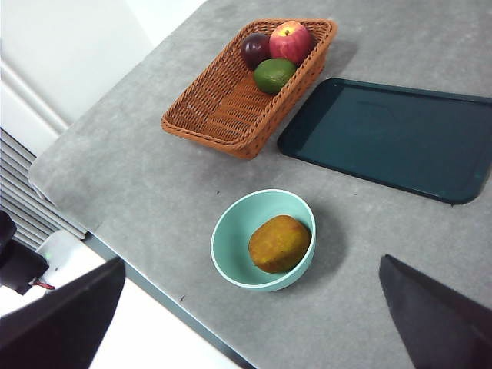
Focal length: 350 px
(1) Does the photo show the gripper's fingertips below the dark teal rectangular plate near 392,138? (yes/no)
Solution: Yes.
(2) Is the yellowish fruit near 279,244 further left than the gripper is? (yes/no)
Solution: no
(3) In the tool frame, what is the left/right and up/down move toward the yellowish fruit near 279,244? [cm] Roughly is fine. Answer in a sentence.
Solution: In gripper coordinates, pointing the fingers straight at the yellowish fruit near 279,244 calls for a shift of 3 cm to the right and 12 cm down.
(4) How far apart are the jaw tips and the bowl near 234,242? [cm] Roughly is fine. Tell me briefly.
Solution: 30 cm in a straight line.
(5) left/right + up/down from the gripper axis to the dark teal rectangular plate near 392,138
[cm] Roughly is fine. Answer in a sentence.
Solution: It's 18 cm to the right and 4 cm down in the gripper's frame.
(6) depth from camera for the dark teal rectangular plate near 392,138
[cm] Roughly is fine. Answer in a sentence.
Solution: It's about 45 cm away.
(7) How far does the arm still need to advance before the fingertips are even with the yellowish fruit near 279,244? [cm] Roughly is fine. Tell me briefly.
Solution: 22 cm along the approach axis.
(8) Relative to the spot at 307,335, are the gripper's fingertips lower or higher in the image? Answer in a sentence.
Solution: The gripper's fingertips are higher in the image.
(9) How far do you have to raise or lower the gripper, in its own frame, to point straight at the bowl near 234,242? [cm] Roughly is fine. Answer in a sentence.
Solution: For the arm to point straight at the bowl near 234,242, its up/down shift in the end effector's frame is 14 cm down.
